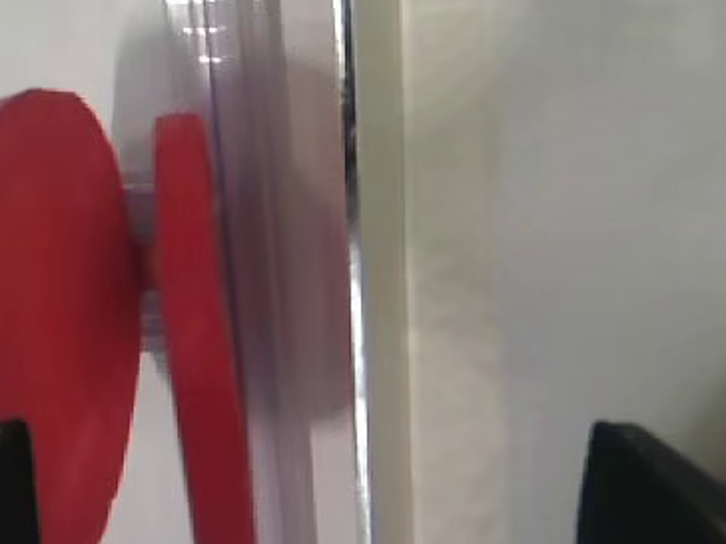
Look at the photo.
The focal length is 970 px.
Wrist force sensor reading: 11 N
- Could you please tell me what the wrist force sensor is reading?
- The wrist force sensor is reading 11 N.
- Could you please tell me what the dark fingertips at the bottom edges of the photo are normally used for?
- Gripping objects
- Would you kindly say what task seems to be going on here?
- Reaching for a red, slice-like piece
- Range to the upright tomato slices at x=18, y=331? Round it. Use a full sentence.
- The distance between the lens and the upright tomato slices at x=18, y=331 is 0.14 m.
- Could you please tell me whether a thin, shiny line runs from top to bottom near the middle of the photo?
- Yes, it does
